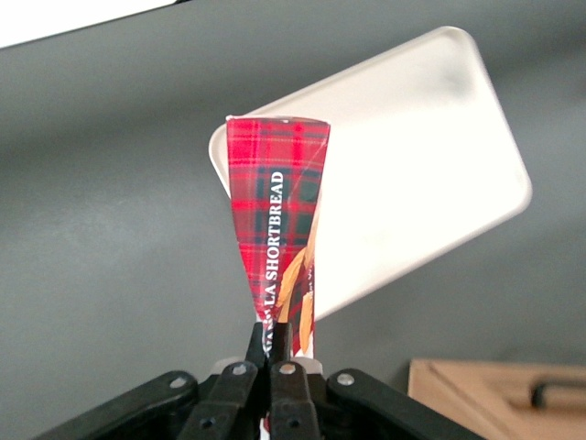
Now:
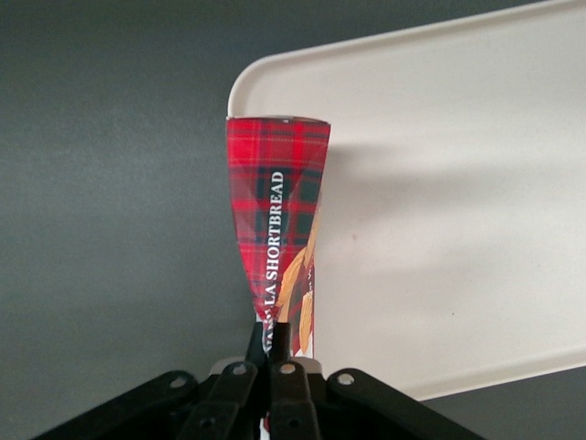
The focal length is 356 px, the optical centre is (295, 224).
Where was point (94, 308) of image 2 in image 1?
[155, 288]
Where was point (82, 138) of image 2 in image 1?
[131, 190]
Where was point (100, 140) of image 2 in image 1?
[141, 189]
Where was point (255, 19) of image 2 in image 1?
[212, 106]
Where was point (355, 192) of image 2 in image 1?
hidden
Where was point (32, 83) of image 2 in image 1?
[99, 167]
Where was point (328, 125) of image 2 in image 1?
moved
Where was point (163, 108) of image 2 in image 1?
[172, 163]
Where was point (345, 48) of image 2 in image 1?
[262, 109]
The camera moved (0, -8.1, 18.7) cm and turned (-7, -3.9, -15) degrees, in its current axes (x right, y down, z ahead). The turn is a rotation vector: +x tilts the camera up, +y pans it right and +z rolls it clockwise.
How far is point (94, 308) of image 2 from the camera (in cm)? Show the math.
Match in image 1: (155, 288)
Lens distortion: small
With the camera's turn undone = (155, 288) rotated by (7, 3.9, 15) degrees = (177, 209)
Shift in y = 209 − 308 = -99 px
Pixels from centre = 209 − 224 = -15 px
Depth = (focal length × move down − pixels from centre × move ahead) ÷ shift = (356 × (-8.1) − (-15) × 18.7) ÷ (-99) = (-2883.6 − (-280.5)) ÷ (-99) = -2603.1 ÷ (-99) = 26.3 cm
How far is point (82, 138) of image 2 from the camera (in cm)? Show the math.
Match in image 1: (131, 190)
Lens distortion: small
With the camera's turn undone = (131, 190) rotated by (7, 3.9, 15) degrees = (175, 109)
Shift in x = 175 − 82 = 93 px
Pixels from centre = 175 − 295 = -120 px
Depth = (focal length × move right − pixels from centre × move ahead) ÷ shift = (356 × 0 − (-120) × 18.7) ÷ 93 = (0 − (-2244)) ÷ 93 = 2244 ÷ 93 = 24.1 cm
